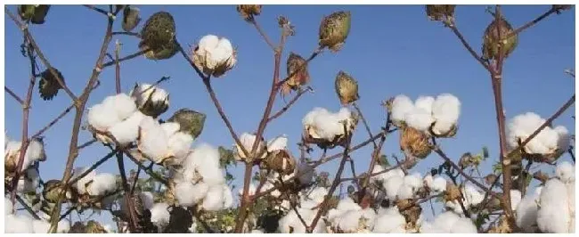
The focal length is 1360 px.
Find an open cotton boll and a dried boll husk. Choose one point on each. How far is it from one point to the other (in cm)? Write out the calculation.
Open cotton boll: pixel (554, 208), depth ≈ 116.7 cm
Dried boll husk: pixel (159, 34), depth ≈ 142.6 cm
Difference in the image plane ≈ 40.1 cm
Depth difference = 142.6 - 116.7 = 25.9 cm
Total distance = sqrt(difference in the image plane^2 + depth difference^2) = sqrt(40.1^2 + 25.9^2) = 47.7 cm
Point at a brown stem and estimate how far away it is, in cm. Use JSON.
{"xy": [334, 182], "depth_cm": 151.8}
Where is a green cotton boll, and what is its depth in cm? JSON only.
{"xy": [189, 121], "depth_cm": 140.0}
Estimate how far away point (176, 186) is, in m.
1.411
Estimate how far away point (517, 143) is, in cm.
145.0
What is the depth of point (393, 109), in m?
1.546
